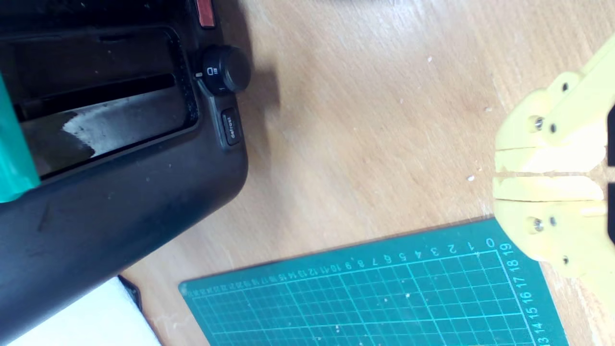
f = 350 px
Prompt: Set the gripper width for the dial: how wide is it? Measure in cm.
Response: A grasp on the dial requires a jaw opening of about 4 cm.

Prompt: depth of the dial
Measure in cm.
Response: The dial sits 26 cm from the camera.

